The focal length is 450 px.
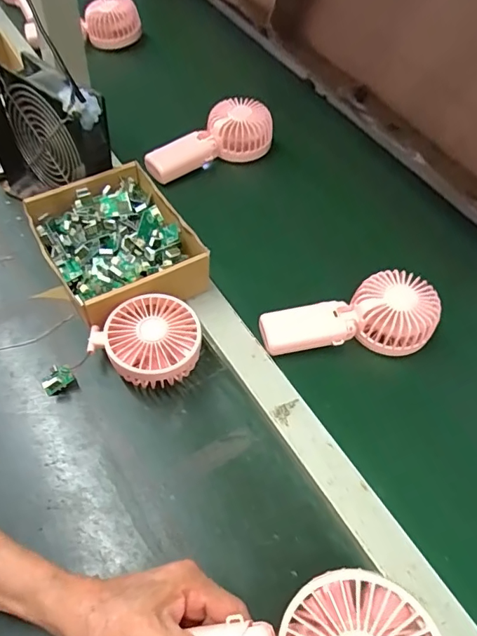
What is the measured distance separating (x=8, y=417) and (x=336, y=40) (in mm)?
797

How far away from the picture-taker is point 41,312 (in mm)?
472

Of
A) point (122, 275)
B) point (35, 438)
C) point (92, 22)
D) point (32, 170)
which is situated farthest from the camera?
point (92, 22)

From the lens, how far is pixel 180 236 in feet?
1.614

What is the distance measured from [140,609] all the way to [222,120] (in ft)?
1.927

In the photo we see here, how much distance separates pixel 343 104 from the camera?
0.761 metres

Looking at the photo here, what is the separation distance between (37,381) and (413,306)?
1.226 ft

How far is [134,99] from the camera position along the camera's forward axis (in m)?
0.867

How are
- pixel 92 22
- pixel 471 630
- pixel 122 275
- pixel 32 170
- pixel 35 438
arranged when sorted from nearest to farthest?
pixel 471 630, pixel 35 438, pixel 122 275, pixel 32 170, pixel 92 22

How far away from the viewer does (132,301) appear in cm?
44.0

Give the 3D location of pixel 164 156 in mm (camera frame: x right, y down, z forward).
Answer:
(-98, -196, 624)

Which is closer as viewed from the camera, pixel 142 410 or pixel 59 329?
pixel 142 410

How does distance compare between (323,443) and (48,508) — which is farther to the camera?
(323,443)

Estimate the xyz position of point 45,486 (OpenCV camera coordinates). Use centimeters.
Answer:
(-16.6, 14.6, 35.8)

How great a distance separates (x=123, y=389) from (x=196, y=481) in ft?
0.382

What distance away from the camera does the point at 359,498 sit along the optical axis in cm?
37.4

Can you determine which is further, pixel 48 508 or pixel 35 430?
pixel 35 430

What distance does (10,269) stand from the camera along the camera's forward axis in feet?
1.638

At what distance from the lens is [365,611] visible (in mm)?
231

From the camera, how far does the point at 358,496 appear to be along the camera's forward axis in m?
0.375

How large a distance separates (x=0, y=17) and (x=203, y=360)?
79.2 centimetres

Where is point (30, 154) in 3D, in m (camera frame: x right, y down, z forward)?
(-0.243, -0.180, 0.557)

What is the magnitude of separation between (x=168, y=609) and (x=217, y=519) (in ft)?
0.358
